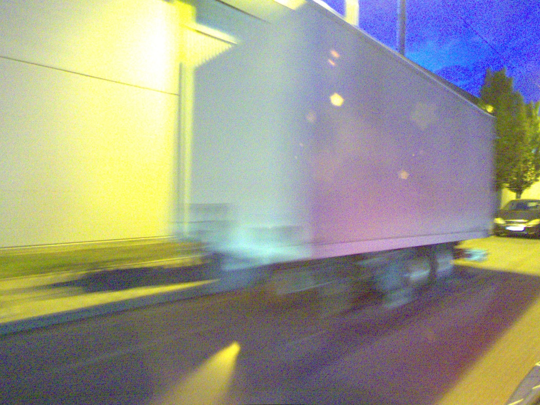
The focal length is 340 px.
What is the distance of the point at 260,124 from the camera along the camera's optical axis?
3.56m

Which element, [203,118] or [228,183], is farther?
[203,118]

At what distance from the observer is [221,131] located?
4129 mm

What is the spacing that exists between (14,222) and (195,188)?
5048 millimetres

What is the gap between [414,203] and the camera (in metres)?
4.75

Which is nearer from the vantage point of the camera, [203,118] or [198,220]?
[198,220]

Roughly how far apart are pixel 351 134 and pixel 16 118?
279 inches

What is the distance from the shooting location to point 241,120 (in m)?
3.81

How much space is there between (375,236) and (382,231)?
0.18 m

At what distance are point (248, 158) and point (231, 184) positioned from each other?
1.34 feet

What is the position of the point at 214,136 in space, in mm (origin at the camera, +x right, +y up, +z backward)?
(-699, 807, -4242)

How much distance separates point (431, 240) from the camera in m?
5.08

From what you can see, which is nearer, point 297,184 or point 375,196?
point 297,184

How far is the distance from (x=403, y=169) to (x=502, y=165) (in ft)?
62.0

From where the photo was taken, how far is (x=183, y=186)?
16.0ft

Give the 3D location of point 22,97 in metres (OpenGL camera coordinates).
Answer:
(-5.19, 2.14, -7.14)

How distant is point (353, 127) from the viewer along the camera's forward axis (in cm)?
382

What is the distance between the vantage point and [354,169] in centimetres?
382

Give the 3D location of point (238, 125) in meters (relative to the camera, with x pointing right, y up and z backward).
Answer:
(-0.36, 0.85, -3.85)

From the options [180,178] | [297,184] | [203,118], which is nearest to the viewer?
[297,184]

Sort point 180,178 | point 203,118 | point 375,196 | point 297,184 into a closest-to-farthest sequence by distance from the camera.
point 297,184, point 375,196, point 203,118, point 180,178

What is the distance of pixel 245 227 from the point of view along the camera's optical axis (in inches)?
147

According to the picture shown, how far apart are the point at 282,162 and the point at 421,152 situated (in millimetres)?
2689
